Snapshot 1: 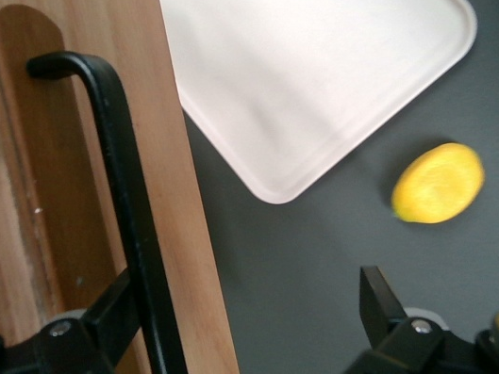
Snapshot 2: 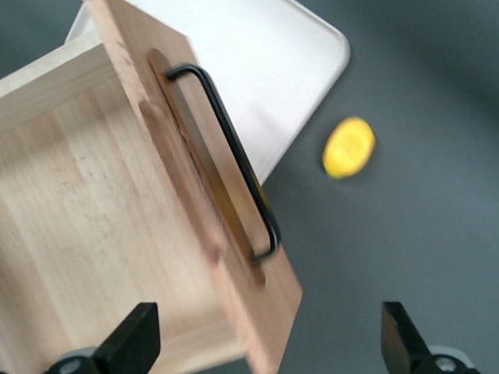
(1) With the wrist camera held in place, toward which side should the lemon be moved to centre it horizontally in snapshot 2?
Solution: left
